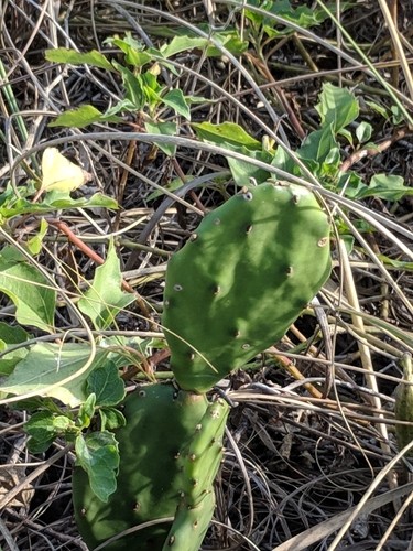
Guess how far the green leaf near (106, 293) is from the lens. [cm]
113.9 centimetres

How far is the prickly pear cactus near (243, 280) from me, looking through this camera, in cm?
101.7 centimetres

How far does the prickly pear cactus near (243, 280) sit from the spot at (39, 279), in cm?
19.6 centimetres

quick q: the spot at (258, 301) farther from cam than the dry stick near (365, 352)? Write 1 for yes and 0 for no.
0

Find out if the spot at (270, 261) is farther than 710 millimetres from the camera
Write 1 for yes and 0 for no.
1

